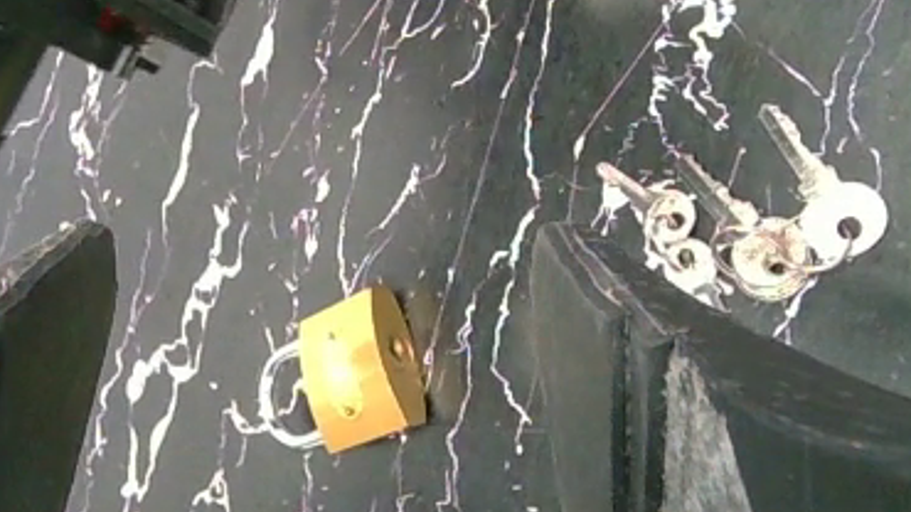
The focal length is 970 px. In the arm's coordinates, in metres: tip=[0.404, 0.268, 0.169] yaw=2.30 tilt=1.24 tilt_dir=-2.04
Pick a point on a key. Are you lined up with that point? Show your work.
Key: at (845, 217)
Going straight down, the gripper lands at: (733, 270)
Error right in the picture: about 0.029 m
Error up in the picture: about 0.012 m
Picture right, in the arm's axes = (cos(yaw), sin(yaw)) = (cos(2.30), sin(2.30)) = (-0.666, 0.746)
Picture up, in the arm's axes = (-sin(yaw), cos(yaw)) = (-0.746, -0.666)
Move = error right * picture right + error up * picture up = 0.029 * (-0.666, 0.746) + 0.012 * (-0.746, -0.666) = (-0.028, 0.014) m
Goal = tip + move = (0.404, 0.268) + (-0.028, 0.014) = (0.376, 0.282) m
Distance to move = sqrt((-0.028)^2 + 0.014^2) = 0.031 m
Lined up (within 0.02 m)? 0.031 >= 0.02, so no
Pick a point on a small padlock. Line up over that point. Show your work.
Small padlock: at (363, 390)
Going straight down, the gripper lands at: (733, 270)
Error right in the picture: about -0.123 m
Error up in the picture: about -0.034 m
Picture right, in the arm's axes = (cos(yaw), sin(yaw)) = (cos(2.30), sin(2.30)) = (-0.666, 0.746)
Picture up, in the arm's axes = (-sin(yaw), cos(yaw)) = (-0.746, -0.666)
Move = error right * picture right + error up * picture up = -0.123 * (-0.666, 0.746) + (-0.034) * (-0.746, -0.666) = (0.107, -0.069) m
Goal = tip + move = (0.404, 0.268) + (0.107, -0.069) = (0.511, 0.199) m
Distance to move = sqrt(0.107^2 + (-0.069)^2) = 0.127 m
Lined up before moving (within 0.02 m)? 0.127 >= 0.02, so no
